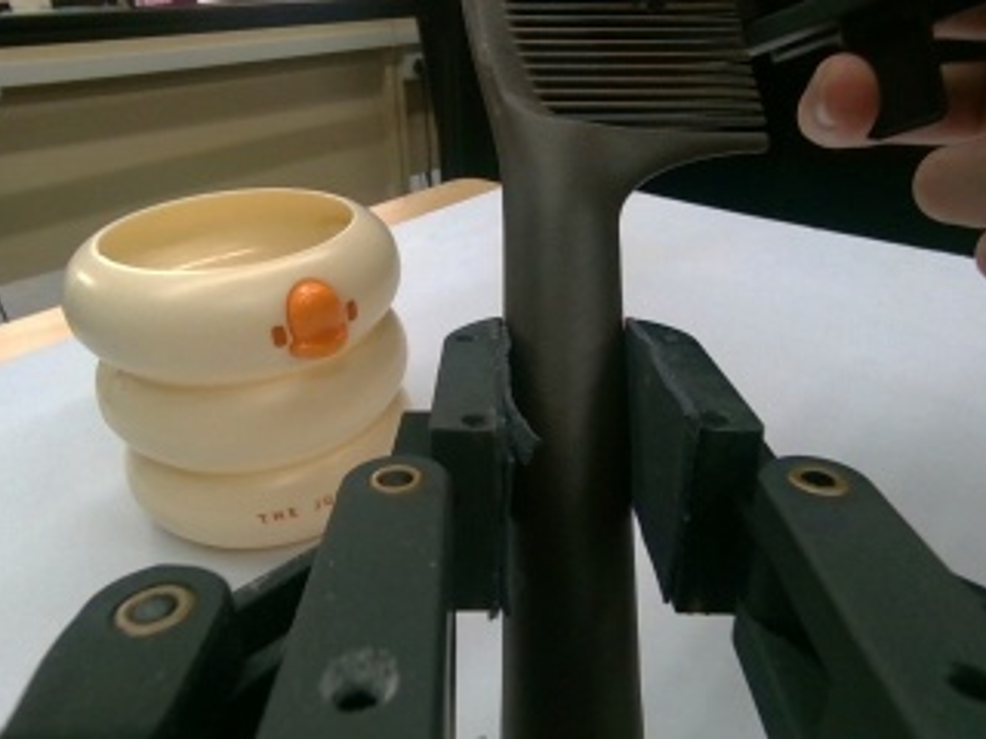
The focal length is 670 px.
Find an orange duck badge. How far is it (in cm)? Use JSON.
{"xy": [312, 318], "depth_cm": 18.0}
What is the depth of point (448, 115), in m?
1.506
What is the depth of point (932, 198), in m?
0.154
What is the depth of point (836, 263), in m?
0.420
